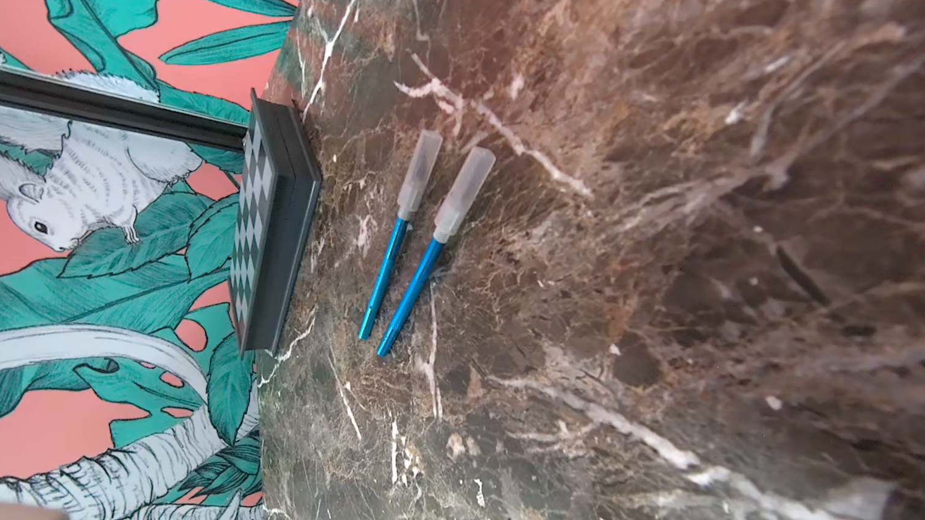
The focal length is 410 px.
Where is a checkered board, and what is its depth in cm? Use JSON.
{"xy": [281, 171], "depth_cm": 34.9}
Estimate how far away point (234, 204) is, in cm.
65.4
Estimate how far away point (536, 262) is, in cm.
16.8
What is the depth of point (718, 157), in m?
0.114
